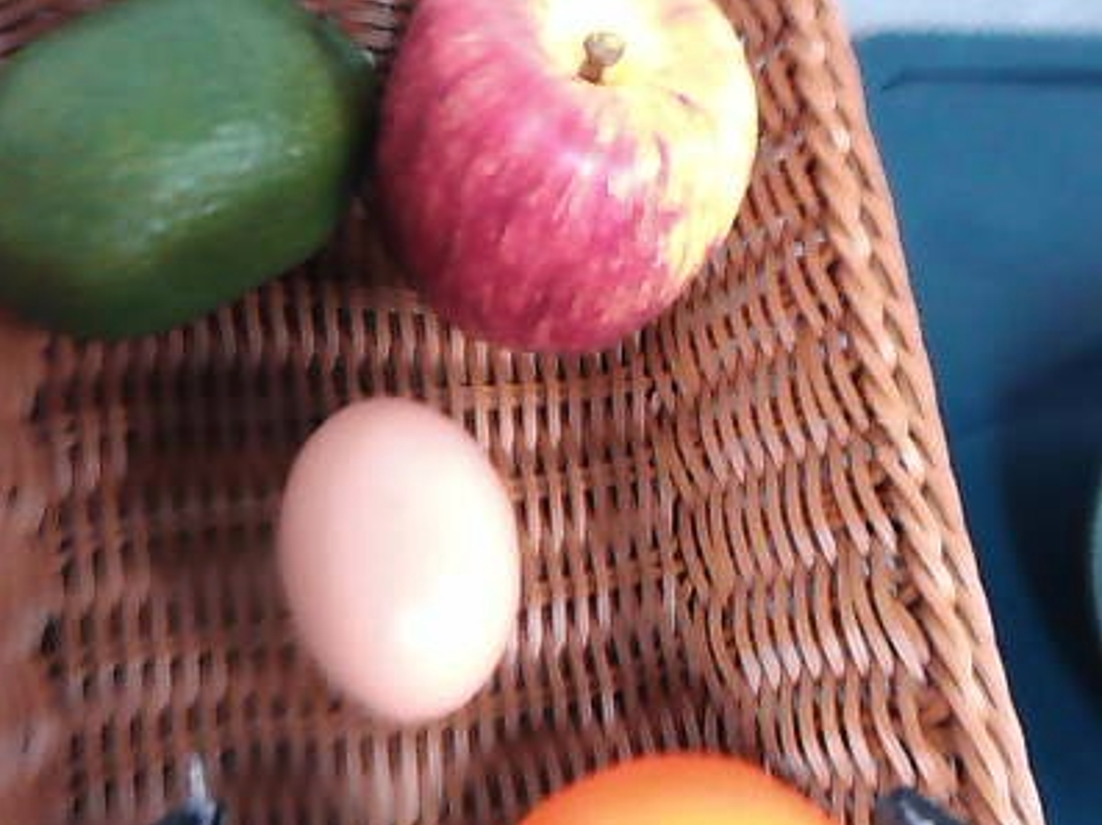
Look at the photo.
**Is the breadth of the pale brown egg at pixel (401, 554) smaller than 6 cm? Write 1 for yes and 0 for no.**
1

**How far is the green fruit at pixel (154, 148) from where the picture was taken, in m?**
Somewhere near 0.211 m.

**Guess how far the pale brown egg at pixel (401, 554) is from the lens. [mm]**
Approximately 221 mm.

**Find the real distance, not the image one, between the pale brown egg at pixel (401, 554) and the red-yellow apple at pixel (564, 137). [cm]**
Straight line: 7.7 cm.

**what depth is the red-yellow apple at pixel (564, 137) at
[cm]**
Maybe 21.4 cm.

